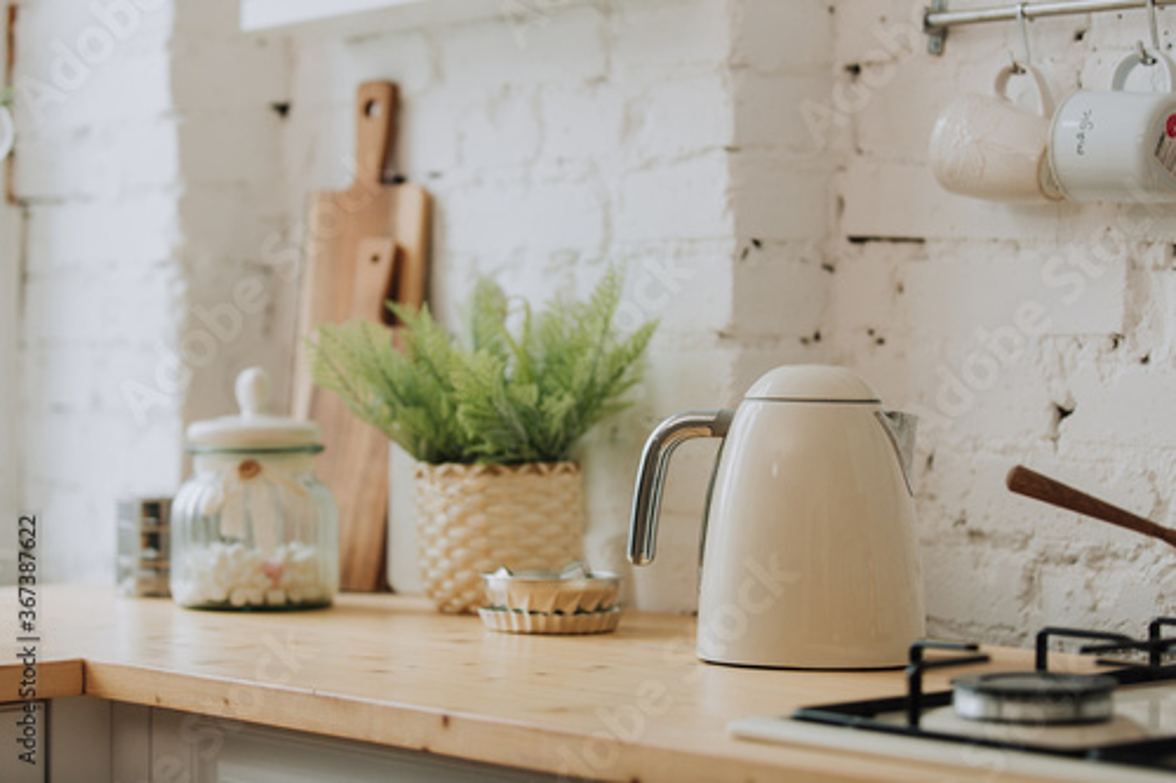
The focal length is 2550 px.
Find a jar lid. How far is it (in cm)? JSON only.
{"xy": [255, 422], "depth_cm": 233.9}
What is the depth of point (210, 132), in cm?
259.3
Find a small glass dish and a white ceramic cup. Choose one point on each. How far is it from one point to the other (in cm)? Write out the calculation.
Small glass dish: at (551, 621), depth ≈ 213.6 cm
White ceramic cup: at (996, 144), depth ≈ 208.2 cm
Difference in the image plane ≈ 53.6 cm
Depth difference = 213.6 - 208.2 = 5.4 cm
Distance = sqrt(difference in the image plane^2 + depth difference^2) = sqrt(53.6^2 + 5.4^2) = 53.9 cm
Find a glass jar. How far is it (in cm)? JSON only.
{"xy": [255, 513], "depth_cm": 233.2}
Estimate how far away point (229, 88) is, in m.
2.608
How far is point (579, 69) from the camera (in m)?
2.368
